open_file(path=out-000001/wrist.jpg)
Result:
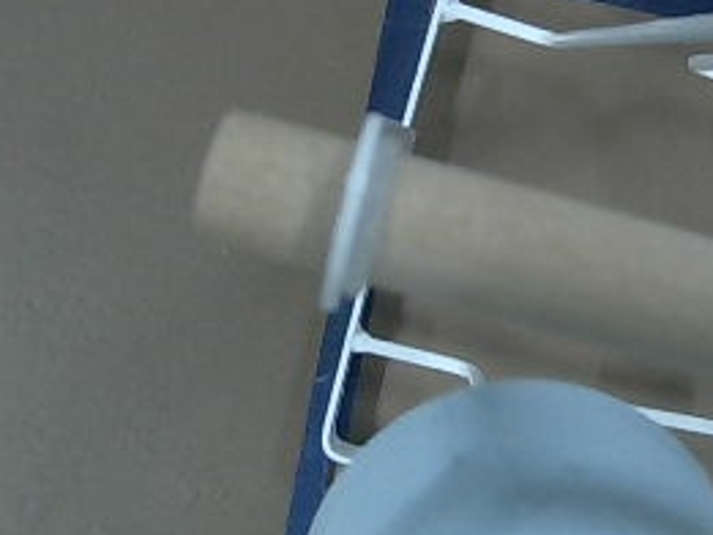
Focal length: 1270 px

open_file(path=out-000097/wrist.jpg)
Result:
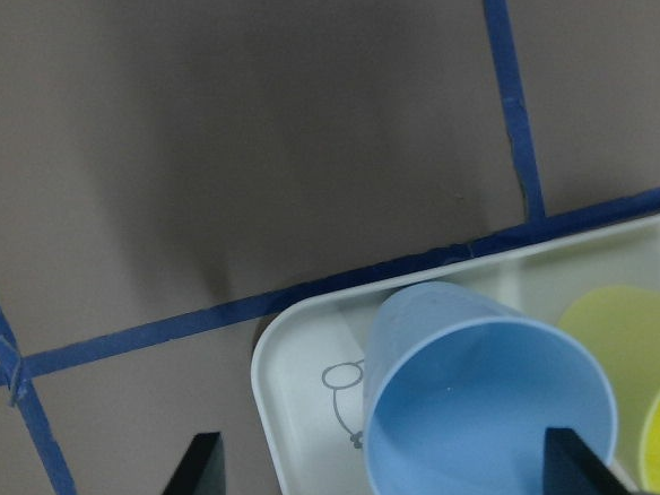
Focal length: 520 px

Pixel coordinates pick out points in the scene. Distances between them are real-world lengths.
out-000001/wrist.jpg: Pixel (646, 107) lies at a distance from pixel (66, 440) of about 6.1 in.
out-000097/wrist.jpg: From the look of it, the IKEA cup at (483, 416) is 8.0 in from the camera.
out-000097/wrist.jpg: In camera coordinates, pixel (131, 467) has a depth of 9.4 in.
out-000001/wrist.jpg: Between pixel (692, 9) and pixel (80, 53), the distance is 5.6 in.
